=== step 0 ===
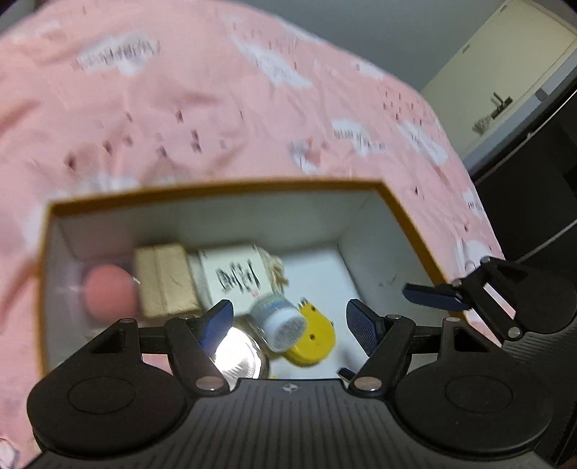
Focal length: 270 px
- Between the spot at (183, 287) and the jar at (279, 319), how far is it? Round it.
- The distance is about 8 cm.
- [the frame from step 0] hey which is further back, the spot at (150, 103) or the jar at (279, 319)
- The spot at (150, 103) is further.
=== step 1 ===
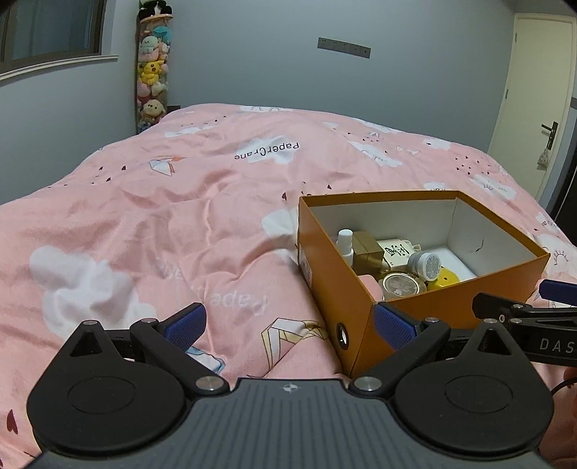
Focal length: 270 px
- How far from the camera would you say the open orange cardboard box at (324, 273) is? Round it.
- It's roughly 27 cm from the lens.
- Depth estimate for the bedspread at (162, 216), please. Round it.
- Estimated at 35 cm.
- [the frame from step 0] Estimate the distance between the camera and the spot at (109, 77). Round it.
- Approximately 29 cm.
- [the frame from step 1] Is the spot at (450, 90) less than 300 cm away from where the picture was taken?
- Yes.
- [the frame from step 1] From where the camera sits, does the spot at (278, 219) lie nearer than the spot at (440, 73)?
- Yes.
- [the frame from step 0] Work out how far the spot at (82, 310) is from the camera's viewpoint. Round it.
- Estimated at 16 cm.
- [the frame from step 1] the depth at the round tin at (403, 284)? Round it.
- That's 33 cm.
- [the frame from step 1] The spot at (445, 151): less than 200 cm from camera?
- Yes.
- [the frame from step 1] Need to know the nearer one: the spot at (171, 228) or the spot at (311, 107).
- The spot at (171, 228) is the nearer one.
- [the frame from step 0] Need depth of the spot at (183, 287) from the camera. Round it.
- 19 cm, roughly.
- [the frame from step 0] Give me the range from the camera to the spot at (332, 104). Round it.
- Depth: 58 cm.
